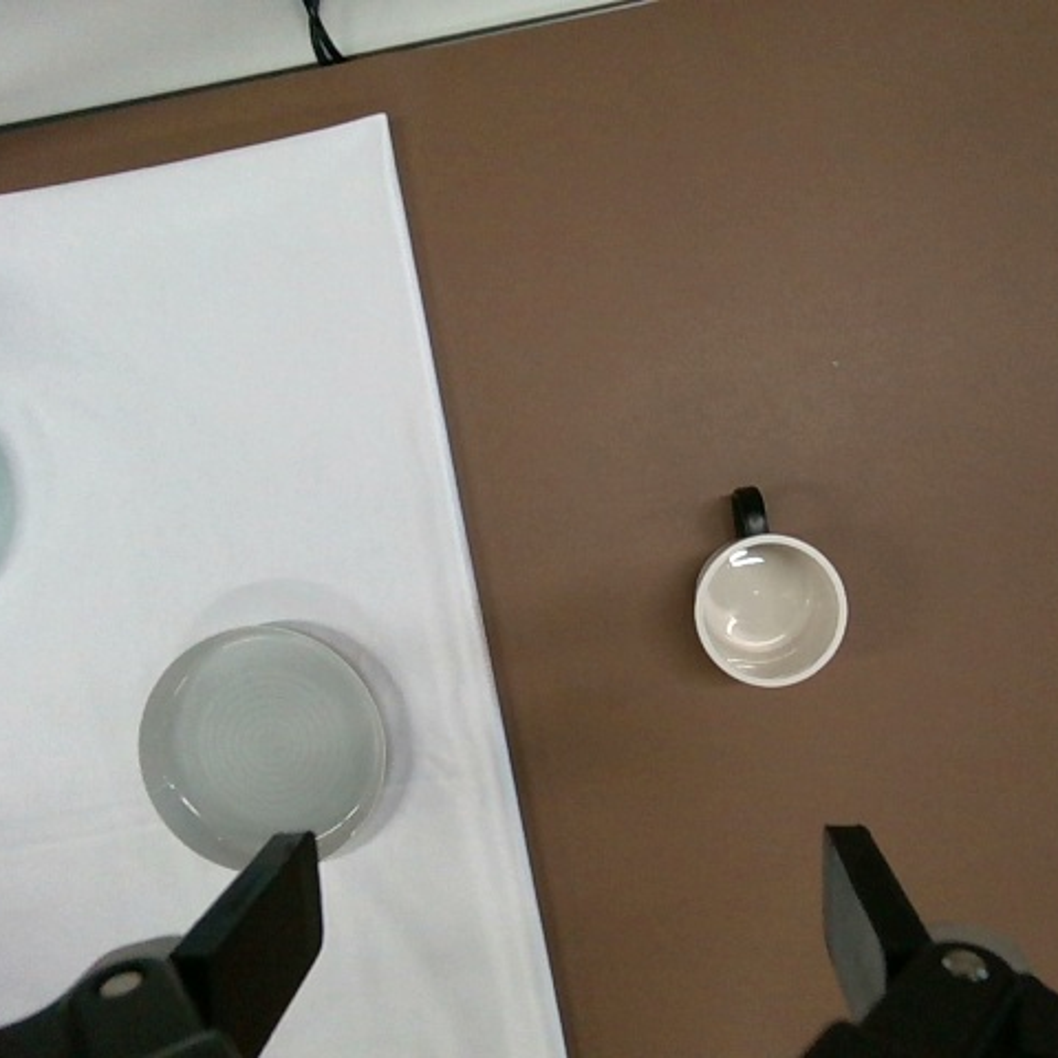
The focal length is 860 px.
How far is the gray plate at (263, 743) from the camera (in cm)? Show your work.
Real size ≈ 19.1 cm
Opposite edges: (139, 761), (384, 726)
Size in pixels = sqrt((384 - 139)^2 + (761 - 726)^2) = 247 px
Distance = focal length * real size / size in pixels = 860 * 19.1 / 247 = 66.5 cm
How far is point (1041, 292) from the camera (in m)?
0.59
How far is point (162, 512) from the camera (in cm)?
62.9
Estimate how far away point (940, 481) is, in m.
0.60
